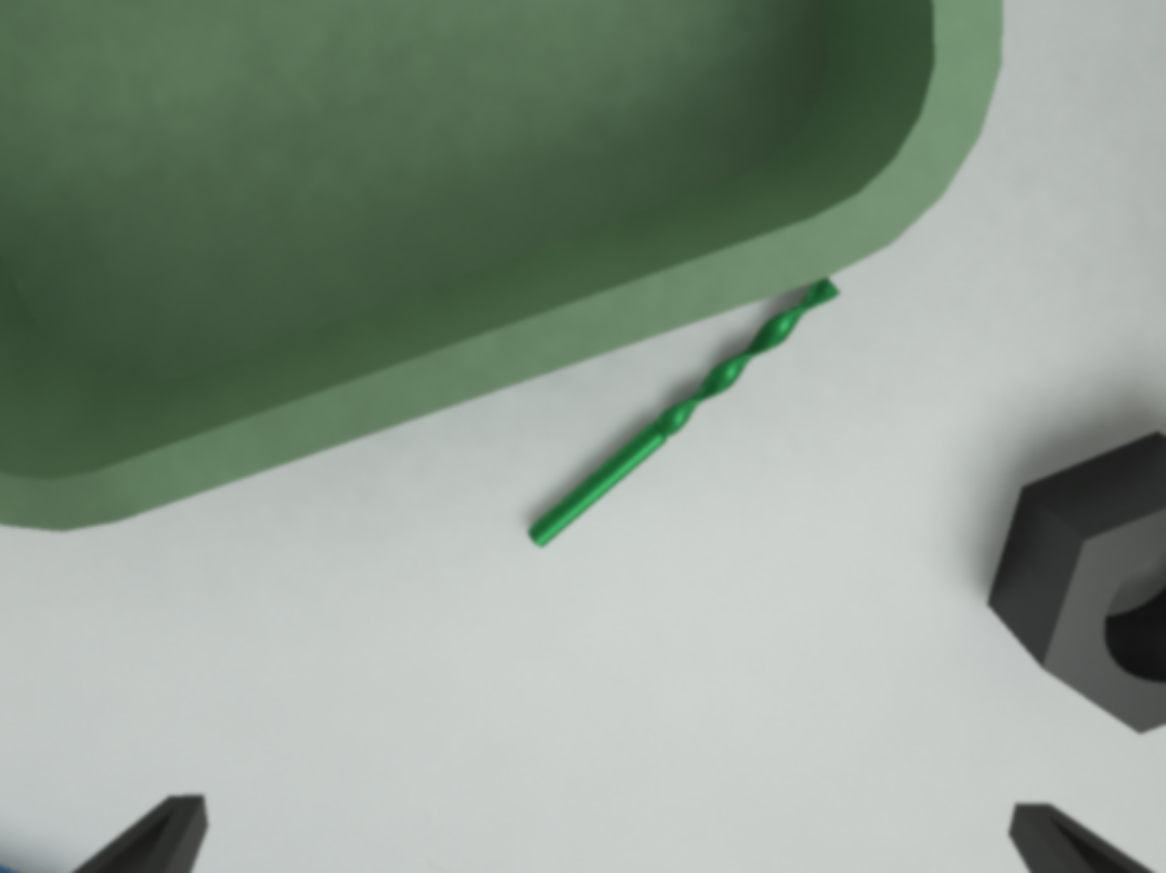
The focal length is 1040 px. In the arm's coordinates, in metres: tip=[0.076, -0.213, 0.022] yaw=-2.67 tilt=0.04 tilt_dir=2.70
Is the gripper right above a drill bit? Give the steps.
Drill bit: pixel (672, 419)
Spot straight below the gripper: (571, 552)
Gap right in the picture ≈ 0.015 m
Gap up in the picture ≈ 0.024 m
Picture right, in the arm's axes = (cos(yaw), sin(yaw)) = (cos(-2.67), sin(-2.67)) = (-0.891, -0.454)
Picture up, in the arm's axes = (-sin(yaw), cos(yaw)) = (0.454, -0.891)
Move = gap right * picture right + gap up * picture up = 0.015 * (-0.891, -0.454) + 0.024 * (0.454, -0.891) = (-0.002, -0.028) m
Goal = tip + move = (0.076, -0.213) + (-0.002, -0.028) = (0.074, -0.241) m
Distance to move = sqrt((-0.002)^2 + (-0.028)^2) = 0.028 m
Lined up (within 0.02 m)? 0.028 >= 0.02, so no
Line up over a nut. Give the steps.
Nut: pixel (1086, 559)
Spot straight below the gripper: (571, 552)
Gap right in the picture ≈ 0.074 m
Gap up in the picture ≈ 0.009 m
Picture right, in the arm's axes = (cos(yaw), sin(yaw)) = (cos(-2.67), sin(-2.67)) = (-0.891, -0.454)
Picture up, in the arm's axes = (-sin(yaw), cos(yaw)) = (0.454, -0.891)
Move = gap right * picture right + gap up * picture up = 0.074 * (-0.891, -0.454) + 0.009 * (0.454, -0.891) = (-0.062, -0.042) m
Goal = tip + move = (0.076, -0.213) + (-0.062, -0.042) = (0.014, -0.255) m
Distance to move = sqrt((-0.062)^2 + (-0.042)^2) = 0.075 m
Lined up before the move (within 0.02 m)? 0.075 >= 0.02, so no
